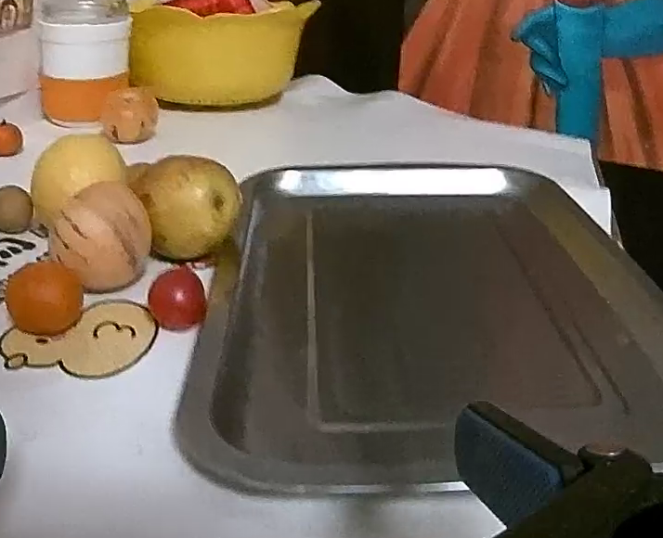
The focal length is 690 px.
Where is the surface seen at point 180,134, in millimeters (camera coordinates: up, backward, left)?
(113, -564, 125)

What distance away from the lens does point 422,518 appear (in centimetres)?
19.7

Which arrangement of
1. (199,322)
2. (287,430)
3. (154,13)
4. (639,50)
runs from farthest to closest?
(639,50), (154,13), (199,322), (287,430)

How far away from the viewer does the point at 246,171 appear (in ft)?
1.619

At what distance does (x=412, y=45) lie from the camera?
0.951m

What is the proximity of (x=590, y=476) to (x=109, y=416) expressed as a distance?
0.181m

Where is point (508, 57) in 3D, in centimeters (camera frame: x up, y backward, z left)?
(29.3, -92.7, -25.5)

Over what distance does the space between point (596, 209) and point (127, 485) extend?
1.227ft

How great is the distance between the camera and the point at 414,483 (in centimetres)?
19.3

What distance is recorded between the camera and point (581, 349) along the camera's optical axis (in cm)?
28.2

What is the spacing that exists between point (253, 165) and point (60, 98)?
0.191 metres

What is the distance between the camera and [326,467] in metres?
0.198

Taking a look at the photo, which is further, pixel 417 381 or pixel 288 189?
pixel 288 189

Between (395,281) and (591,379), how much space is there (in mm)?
112

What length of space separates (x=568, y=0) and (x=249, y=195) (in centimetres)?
68.4

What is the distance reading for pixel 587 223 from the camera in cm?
37.4

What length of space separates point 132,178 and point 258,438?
0.184m

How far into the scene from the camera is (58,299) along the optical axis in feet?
0.854

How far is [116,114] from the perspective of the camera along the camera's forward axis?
1.680ft

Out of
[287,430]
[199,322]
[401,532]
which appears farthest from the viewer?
[199,322]

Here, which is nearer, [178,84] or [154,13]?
[154,13]

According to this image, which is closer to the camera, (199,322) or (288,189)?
(199,322)

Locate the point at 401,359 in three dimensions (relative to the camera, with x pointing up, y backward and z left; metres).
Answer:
(-0.036, -0.275, -0.028)
